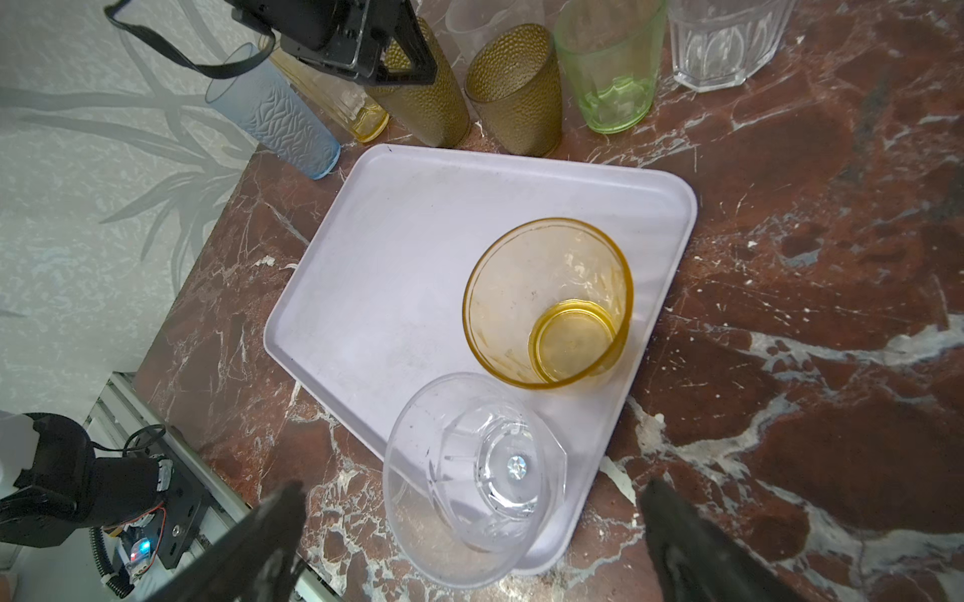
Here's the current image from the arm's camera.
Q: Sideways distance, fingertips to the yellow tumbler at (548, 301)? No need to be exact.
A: right: 2 inches
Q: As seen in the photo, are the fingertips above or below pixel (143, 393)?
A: below
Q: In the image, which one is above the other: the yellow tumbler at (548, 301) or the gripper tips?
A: the yellow tumbler at (548, 301)
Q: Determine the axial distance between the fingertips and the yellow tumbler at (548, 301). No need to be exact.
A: 6 inches
